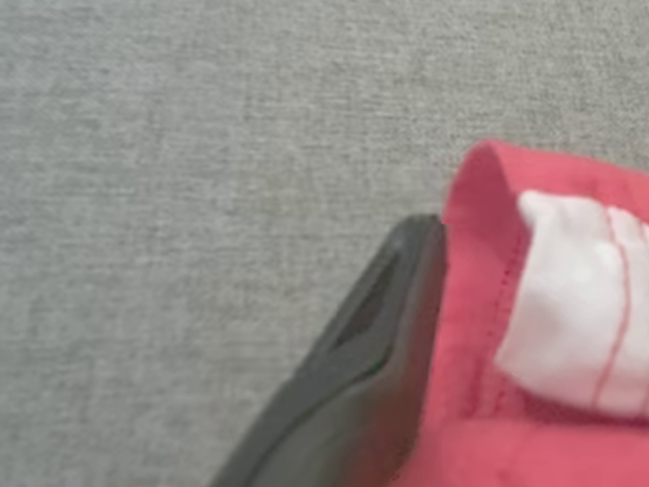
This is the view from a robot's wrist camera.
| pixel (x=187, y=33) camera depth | 0.16 m |
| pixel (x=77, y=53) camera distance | 0.15 m |
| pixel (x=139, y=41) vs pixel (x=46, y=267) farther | pixel (x=139, y=41) |
